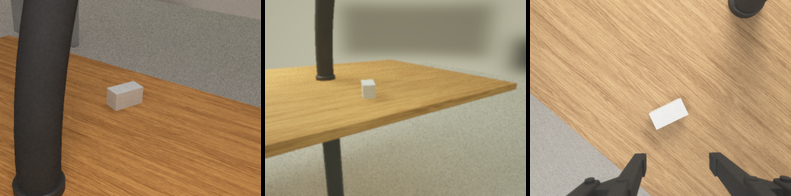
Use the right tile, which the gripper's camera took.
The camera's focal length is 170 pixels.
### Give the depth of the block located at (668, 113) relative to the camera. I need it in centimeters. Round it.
41 centimeters

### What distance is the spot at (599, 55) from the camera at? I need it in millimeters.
459 millimeters

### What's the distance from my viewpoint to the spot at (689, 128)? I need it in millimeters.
460 millimeters

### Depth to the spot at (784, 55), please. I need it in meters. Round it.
0.45 meters

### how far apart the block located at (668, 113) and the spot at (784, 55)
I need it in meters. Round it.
0.34 meters

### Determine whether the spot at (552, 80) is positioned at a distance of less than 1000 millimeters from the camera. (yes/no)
yes

